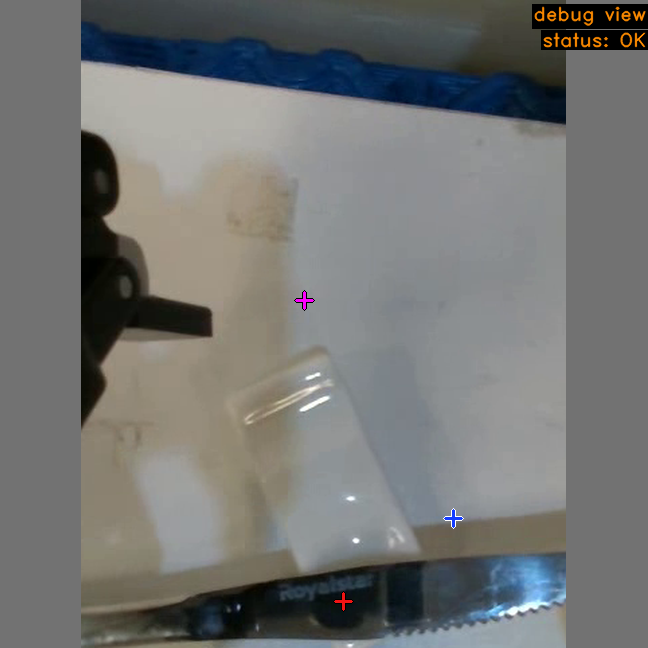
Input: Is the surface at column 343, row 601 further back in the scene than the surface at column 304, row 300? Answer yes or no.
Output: No.
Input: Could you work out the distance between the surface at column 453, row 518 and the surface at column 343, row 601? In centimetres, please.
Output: 4.0
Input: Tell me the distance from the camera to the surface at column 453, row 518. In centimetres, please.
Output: 22.2
